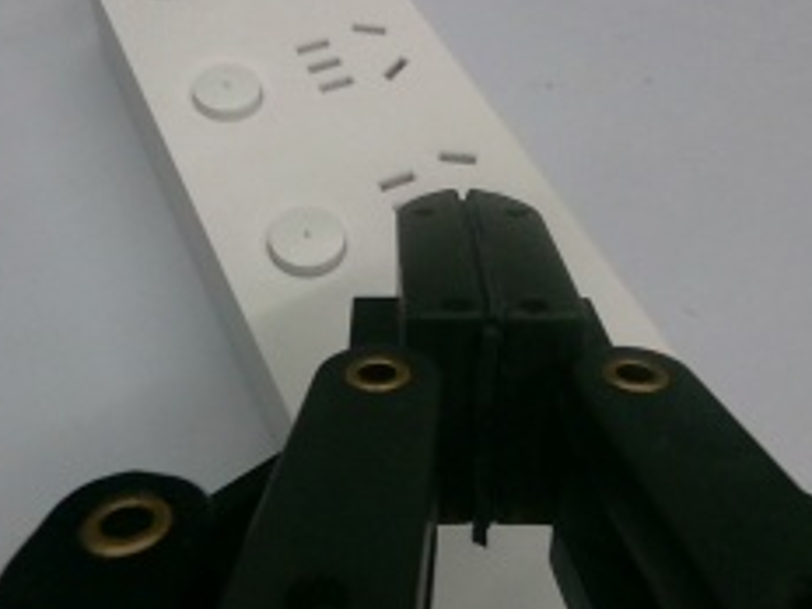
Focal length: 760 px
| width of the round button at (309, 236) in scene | 0.014 m |
